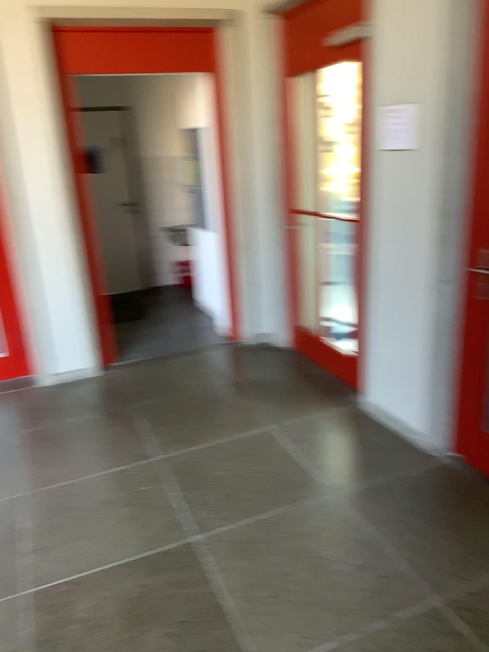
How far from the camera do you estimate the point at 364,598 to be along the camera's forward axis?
1925 mm

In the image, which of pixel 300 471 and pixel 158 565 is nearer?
pixel 158 565

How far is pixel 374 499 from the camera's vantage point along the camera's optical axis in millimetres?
2434

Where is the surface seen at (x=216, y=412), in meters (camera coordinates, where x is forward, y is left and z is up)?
(3.33, 0.17, -0.58)

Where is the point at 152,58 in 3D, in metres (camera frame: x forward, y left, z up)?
(3.77, 0.63, 1.82)

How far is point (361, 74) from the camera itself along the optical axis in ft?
8.58

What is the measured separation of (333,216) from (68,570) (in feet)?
7.38

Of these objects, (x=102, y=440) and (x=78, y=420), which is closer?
(x=102, y=440)

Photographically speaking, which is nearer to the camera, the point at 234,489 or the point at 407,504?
the point at 407,504

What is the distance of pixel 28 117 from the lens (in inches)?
138

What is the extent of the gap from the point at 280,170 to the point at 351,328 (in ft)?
4.22

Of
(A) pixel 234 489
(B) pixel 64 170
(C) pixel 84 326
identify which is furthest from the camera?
(C) pixel 84 326

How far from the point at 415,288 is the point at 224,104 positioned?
2.22 m

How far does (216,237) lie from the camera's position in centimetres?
431

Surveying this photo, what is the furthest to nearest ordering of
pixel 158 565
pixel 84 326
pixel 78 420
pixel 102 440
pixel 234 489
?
pixel 84 326, pixel 78 420, pixel 102 440, pixel 234 489, pixel 158 565

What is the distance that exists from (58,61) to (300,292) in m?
2.24

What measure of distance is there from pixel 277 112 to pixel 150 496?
2549 mm

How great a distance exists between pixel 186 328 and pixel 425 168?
2911 millimetres

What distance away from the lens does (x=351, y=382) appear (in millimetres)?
3242

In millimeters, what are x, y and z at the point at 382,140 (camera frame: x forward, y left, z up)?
(2572, -660, 851)

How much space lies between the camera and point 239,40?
12.4 ft

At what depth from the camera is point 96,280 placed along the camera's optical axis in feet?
13.5

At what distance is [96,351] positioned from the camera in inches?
163
